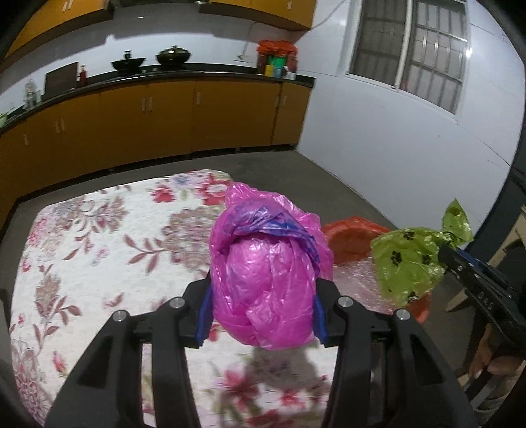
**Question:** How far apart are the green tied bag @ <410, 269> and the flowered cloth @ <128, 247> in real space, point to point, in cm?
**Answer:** Around 40.4 cm.

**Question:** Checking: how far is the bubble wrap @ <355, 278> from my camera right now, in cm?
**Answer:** Around 43.6 cm.

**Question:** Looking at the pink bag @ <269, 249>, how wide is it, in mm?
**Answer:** Around 53 mm.

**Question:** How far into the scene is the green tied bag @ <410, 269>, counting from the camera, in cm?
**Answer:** Around 16.7 cm.

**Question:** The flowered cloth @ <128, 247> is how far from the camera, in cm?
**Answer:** Around 28.7 cm.

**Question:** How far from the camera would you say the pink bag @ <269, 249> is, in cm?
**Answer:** Around 9.0 cm.

